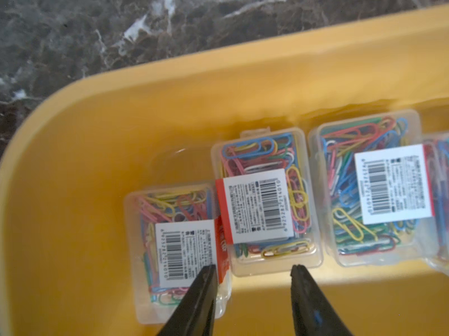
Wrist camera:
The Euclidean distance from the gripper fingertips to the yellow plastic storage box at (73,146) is 9.5 cm.
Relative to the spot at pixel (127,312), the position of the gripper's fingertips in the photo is higher.
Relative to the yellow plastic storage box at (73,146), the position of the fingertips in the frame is lower.
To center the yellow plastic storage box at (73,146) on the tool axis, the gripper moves 7.2 cm left and 6.1 cm up.
